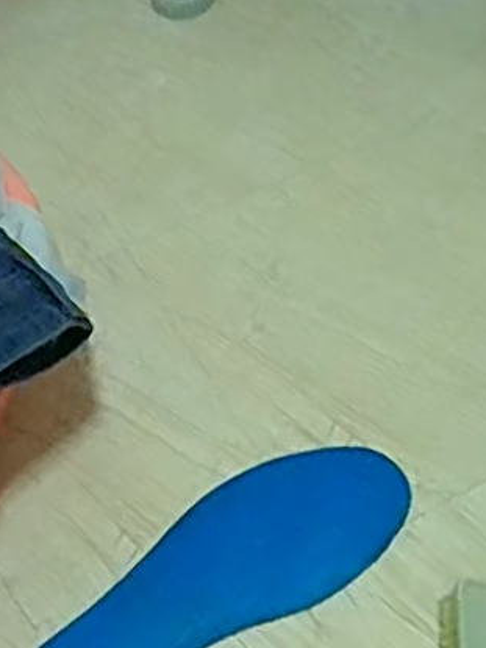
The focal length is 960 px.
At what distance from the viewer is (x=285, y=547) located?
1.964ft

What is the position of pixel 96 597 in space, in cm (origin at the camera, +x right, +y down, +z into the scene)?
(-8.8, 16.3, 58.5)

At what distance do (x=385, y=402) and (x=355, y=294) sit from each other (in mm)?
90

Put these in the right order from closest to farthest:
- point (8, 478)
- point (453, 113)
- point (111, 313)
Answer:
point (8, 478) < point (111, 313) < point (453, 113)

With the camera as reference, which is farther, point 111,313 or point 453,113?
point 453,113

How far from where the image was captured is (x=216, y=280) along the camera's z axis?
2.370 ft

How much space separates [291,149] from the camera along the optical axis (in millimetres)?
790

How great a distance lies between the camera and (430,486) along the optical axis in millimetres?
621

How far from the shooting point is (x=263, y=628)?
0.57m

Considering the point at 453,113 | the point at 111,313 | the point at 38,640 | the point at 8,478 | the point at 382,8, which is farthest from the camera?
the point at 382,8

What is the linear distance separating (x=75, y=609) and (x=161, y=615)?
0.05 metres

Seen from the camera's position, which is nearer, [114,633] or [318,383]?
[114,633]

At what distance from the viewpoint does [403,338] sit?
0.69m

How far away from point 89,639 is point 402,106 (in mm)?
494

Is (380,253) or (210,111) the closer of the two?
(380,253)

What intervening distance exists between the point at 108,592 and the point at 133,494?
0.213ft

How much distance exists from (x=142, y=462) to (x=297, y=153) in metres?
0.30

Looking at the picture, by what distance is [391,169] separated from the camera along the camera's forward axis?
773 mm

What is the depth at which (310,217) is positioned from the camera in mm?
747

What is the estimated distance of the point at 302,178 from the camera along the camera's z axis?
771 mm

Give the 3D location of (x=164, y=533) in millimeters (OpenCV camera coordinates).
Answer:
(-49, 129, 607)

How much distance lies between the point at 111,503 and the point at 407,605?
7.48 inches

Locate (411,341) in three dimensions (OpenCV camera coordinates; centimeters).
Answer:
(11.8, 1.1, 68.4)
